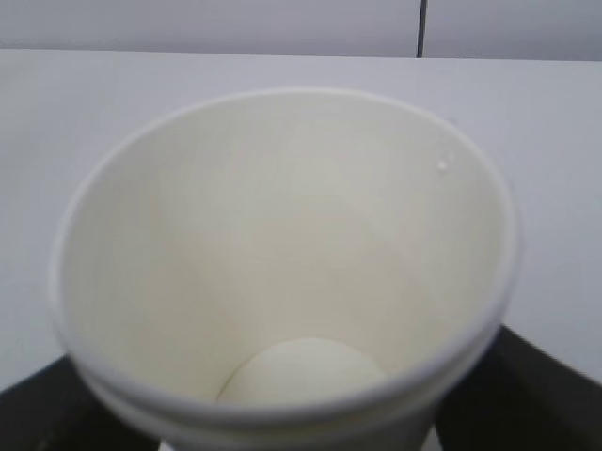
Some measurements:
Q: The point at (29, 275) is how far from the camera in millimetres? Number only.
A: 189
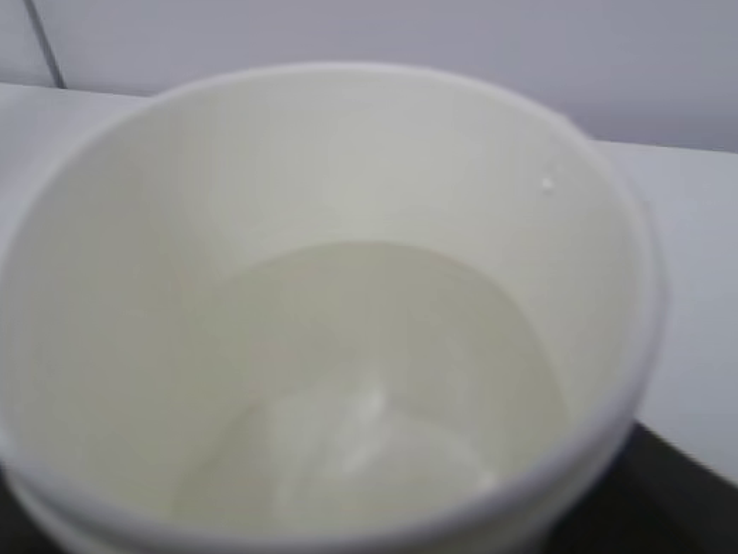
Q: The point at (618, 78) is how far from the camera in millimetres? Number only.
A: 299
